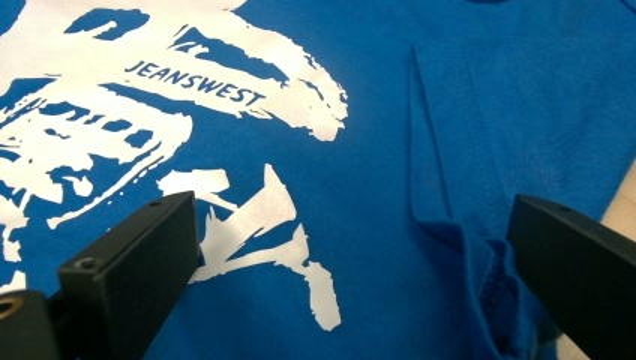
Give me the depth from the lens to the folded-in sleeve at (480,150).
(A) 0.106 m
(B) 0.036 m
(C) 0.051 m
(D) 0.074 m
A

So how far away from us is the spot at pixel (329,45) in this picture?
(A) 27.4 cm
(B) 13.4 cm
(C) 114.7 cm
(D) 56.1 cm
B

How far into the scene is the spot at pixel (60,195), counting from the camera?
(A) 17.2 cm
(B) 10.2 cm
B

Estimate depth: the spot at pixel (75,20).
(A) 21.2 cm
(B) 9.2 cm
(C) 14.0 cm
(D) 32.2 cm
C

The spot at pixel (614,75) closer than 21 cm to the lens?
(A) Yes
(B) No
A

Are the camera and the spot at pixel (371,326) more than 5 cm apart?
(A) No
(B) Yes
B

